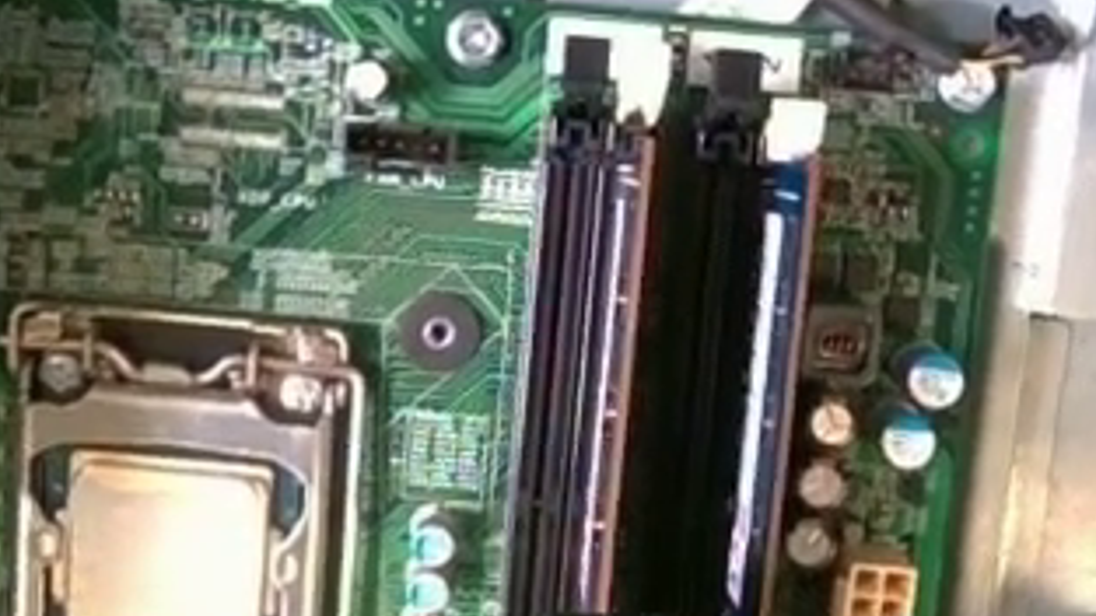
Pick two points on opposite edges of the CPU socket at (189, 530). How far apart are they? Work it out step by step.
True size ≈ 5.1 cm
Endpoints: (20, 522), (359, 539)
Size in pixels = √((359 − 20)² + (539 − 522)²) = 339 px
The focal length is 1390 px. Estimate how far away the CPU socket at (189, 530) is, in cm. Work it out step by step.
Distance from the camera = focal length × true size / size in pixels = 1390 × 5.1 / 339 = 20.9 cm
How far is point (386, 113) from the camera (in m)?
0.203
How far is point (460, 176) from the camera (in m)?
0.205
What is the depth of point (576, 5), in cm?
20.2
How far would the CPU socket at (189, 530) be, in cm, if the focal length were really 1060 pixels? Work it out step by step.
Distance from the camera = focal length × true size / size in pixels = 1060 × 5.1 / 339 = 15.9 cm
